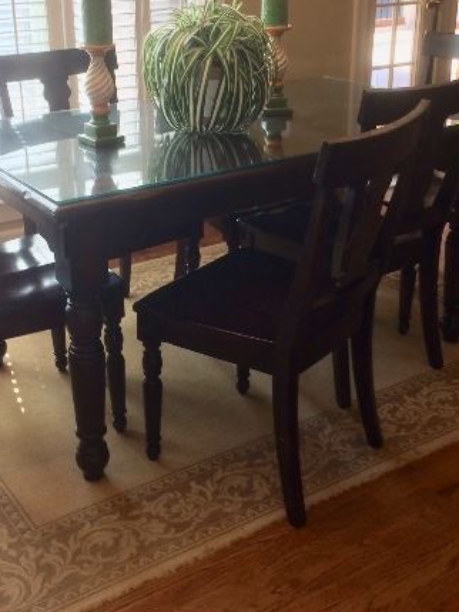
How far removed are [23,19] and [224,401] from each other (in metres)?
1.74

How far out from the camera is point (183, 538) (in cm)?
187

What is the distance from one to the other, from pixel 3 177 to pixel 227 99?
1.95 feet

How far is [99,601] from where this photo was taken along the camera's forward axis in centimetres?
170

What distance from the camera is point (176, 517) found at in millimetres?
1928

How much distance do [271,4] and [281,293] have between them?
3.07ft

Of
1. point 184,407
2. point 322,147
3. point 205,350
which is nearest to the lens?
point 322,147

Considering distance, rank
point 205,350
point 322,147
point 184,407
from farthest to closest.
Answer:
point 184,407
point 205,350
point 322,147

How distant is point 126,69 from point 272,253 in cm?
152

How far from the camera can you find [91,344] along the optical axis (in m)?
1.85

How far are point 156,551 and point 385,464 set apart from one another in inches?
25.4

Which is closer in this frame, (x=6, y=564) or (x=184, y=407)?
(x=6, y=564)

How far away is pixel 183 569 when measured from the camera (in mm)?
1784

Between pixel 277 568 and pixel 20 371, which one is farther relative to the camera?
pixel 20 371

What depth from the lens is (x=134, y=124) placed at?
2.30m

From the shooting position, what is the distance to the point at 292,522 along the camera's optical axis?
1.91 meters

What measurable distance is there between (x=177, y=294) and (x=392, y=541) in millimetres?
743

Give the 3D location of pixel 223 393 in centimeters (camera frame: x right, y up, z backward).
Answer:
(-2, -25, -243)

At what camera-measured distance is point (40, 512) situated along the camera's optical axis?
1.93 meters

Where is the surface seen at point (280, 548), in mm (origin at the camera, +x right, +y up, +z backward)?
(110, -531, -1848)

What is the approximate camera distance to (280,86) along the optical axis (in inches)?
97.5

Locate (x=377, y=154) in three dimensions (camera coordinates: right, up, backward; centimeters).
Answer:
(29, 30, -160)

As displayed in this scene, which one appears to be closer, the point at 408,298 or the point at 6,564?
the point at 6,564
